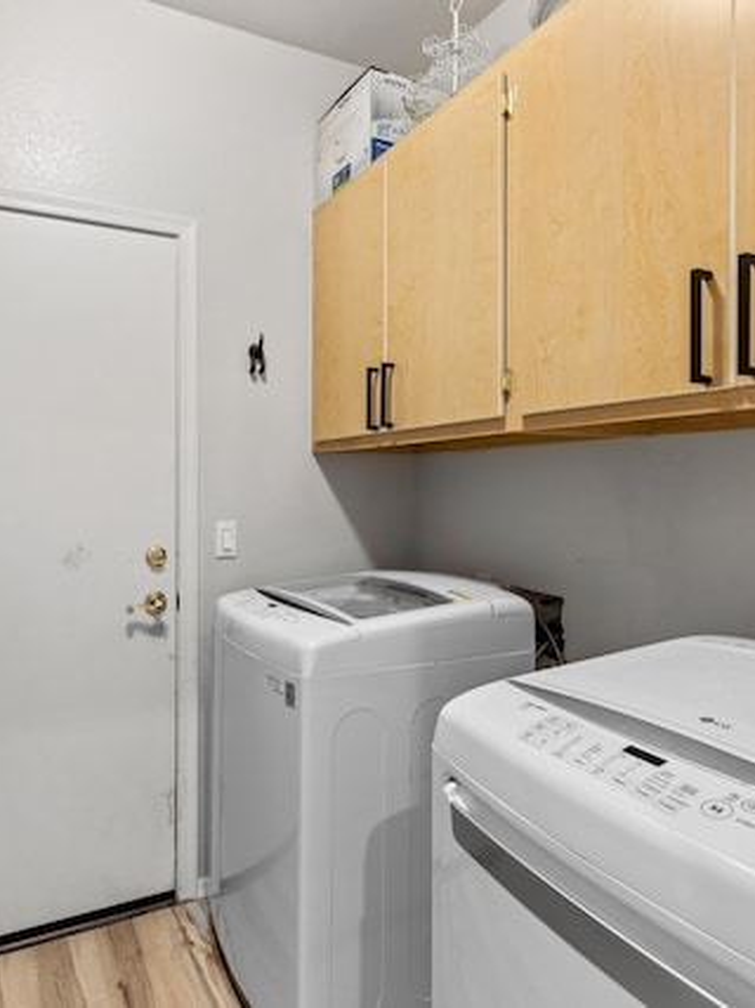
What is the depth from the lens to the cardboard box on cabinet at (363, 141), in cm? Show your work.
Edge pixels: (414, 84), (316, 183)
Actual span parallel to the image plane ≈ 39.8 cm
Span in the image = √((414 - 316)² + (183 - 84)²) = 139 px
Focal length ≈ 670 px
Distance from the camera = focal length · actual span / span in the image = 670 · 39.8 / 139 = 191.8 cm
